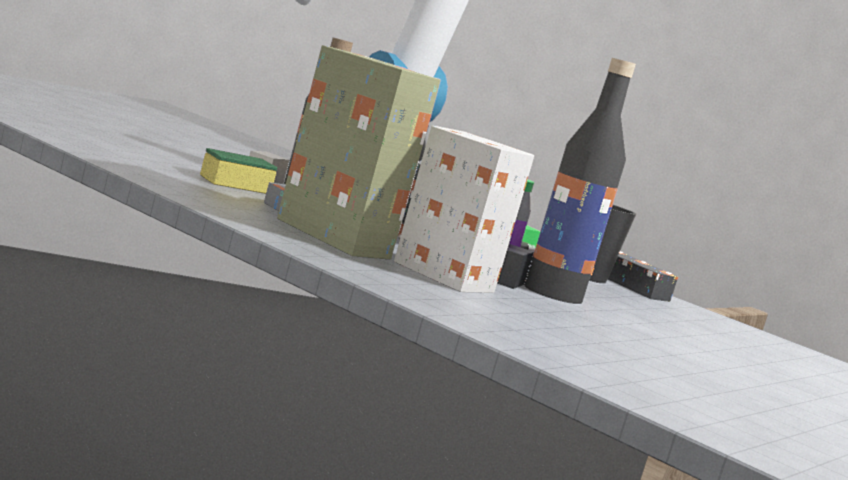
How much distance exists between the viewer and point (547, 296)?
56.11 inches

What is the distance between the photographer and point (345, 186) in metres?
1.36

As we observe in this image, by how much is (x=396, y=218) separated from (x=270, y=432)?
1.73 metres

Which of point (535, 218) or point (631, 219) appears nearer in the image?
point (631, 219)

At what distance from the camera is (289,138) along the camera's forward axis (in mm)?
4338

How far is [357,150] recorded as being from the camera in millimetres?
1348

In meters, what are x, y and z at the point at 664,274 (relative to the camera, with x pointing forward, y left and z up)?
(1.629, -0.338, -0.048)

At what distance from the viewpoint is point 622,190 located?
496.9 centimetres

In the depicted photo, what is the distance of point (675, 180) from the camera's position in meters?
5.06

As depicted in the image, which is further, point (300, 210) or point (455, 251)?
point (300, 210)

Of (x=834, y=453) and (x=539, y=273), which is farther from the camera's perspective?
(x=539, y=273)

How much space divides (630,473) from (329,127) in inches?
92.78

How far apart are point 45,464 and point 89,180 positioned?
1.18 meters

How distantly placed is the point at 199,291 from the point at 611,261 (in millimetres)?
2736

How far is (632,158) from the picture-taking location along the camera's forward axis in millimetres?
4946

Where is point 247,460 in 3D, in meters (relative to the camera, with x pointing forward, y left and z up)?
(2.763, 0.420, -0.525)

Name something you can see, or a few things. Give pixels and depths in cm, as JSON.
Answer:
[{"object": "bottle", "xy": [582, 196], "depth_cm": 140.3}, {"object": "box", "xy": [357, 152], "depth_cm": 134.8}]

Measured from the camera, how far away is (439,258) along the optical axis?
4.374 feet
